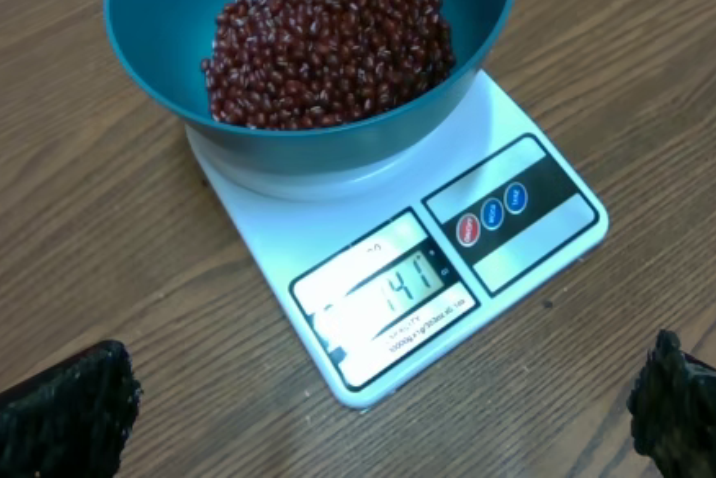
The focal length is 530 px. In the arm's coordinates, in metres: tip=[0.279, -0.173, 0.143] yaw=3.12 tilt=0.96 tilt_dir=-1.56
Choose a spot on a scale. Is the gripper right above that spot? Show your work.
Scale: at (450, 225)
Spot straight below the gripper: (407, 433)
Gap right in the image ≈ 0.020 m
Gap up in the image ≈ 0.088 m
Image right, in the arm's axes = (cos(yaw), sin(yaw)) = (cos(3.12), sin(3.12)) = (-1.000, 0.022)
Image up, in the arm's axes = (-sin(yaw), cos(yaw)) = (-0.022, -1.000)
Move = gap right * image right + gap up * image up = 0.020 * (-1.000, 0.022) + 0.088 * (-0.022, -1.000) = (-0.022, -0.088) m
Goal = tip + move = (0.279, -0.173) + (-0.022, -0.088) = (0.257, -0.261) m
Length of the move = sqrt((-0.022)^2 + (-0.088)^2) = 0.091 m
Lined up (within 0.02 m)? 0.091 >= 0.02, so no
